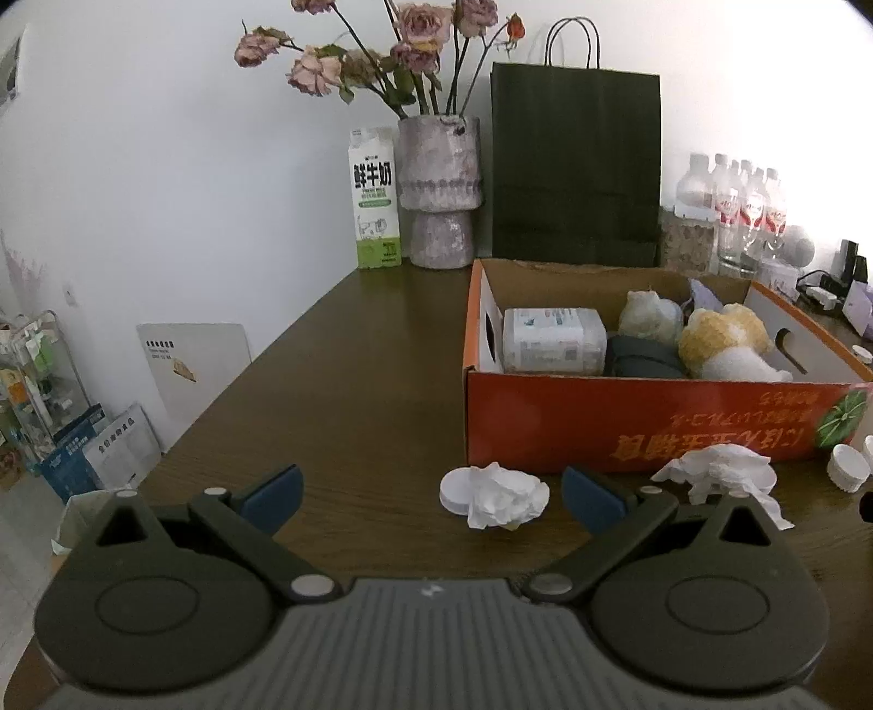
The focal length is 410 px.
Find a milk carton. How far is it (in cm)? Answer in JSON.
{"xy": [376, 201], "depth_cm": 60.6}
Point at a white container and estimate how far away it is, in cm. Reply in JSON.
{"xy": [554, 341], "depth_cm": 30.7}
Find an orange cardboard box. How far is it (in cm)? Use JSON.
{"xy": [655, 421], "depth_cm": 20.2}
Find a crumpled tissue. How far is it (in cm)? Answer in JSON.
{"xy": [505, 500], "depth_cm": 18.5}
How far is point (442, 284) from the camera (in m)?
0.562
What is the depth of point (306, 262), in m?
0.782
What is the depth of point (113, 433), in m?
1.012
